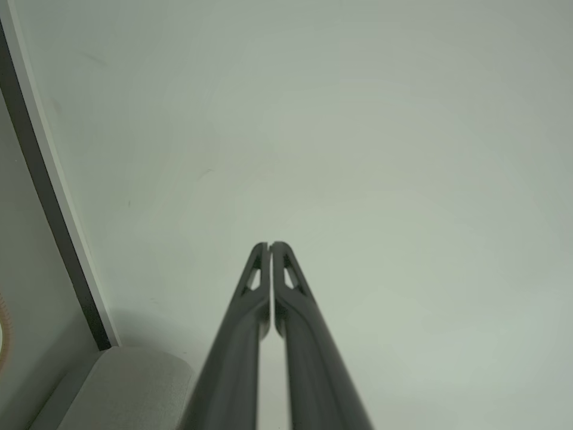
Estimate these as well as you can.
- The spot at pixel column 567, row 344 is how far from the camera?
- 0.85 metres.
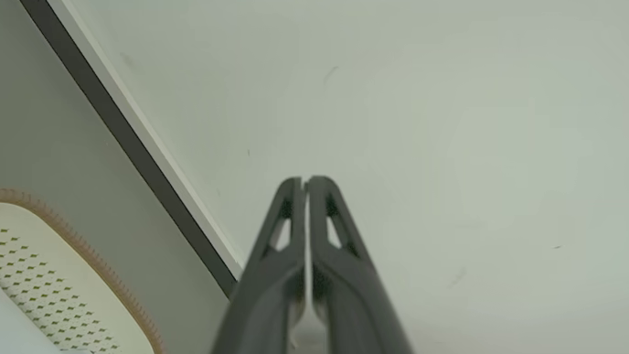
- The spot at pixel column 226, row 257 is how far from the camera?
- 0.83 metres.
